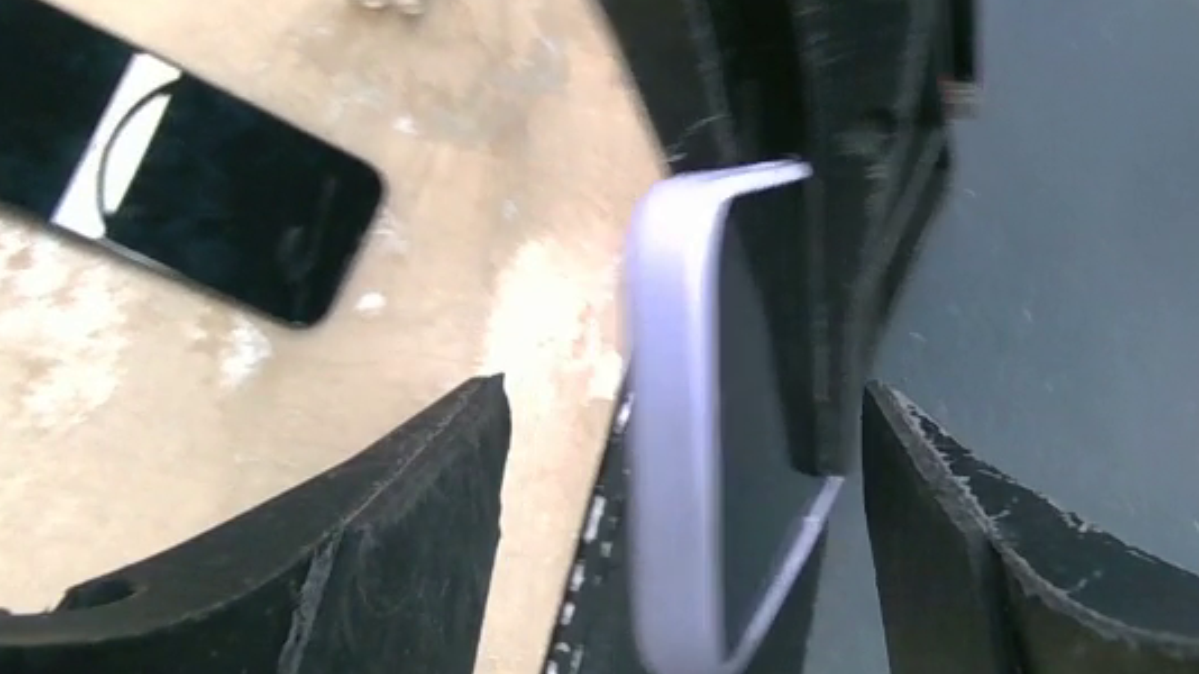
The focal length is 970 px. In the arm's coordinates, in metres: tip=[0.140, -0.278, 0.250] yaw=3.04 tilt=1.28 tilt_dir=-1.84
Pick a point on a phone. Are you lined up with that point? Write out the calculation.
Phone: pixel (37, 111)
Going straight down, the gripper lands at: (683, 400)
Error right in the image ~ -0.124 m
Error up in the image ~ 0.126 m
Image right, in the arm's axes = (cos(yaw), sin(yaw)) = (cos(3.04), sin(3.04)) = (-0.995, 0.101)
Image up, in the arm's axes = (-sin(yaw), cos(yaw)) = (-0.101, -0.995)
Move = error right * image right + error up * image up = -0.124 * (-0.995, 0.101) + 0.126 * (-0.101, -0.995) = (0.111, -0.138) m
Target = tip + move = (0.140, -0.278) + (0.111, -0.138) = (0.251, -0.416) m
Length of the move = sqrt(0.111**2 + (-0.138)**2) = 0.177 m
Lined up (within 0.02 m)? 0.177 >= 0.02, so no
